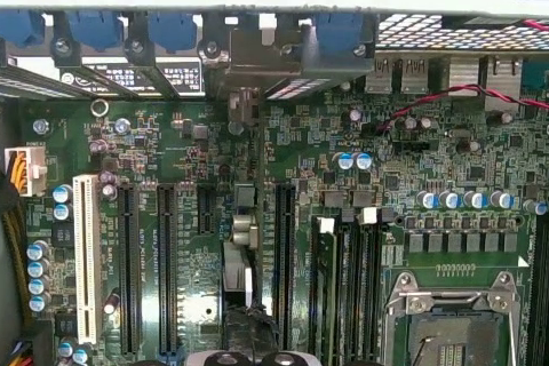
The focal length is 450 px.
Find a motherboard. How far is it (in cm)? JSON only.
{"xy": [371, 230], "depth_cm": 23.1}
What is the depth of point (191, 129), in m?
0.233
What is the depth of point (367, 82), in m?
0.217
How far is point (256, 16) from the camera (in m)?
0.121
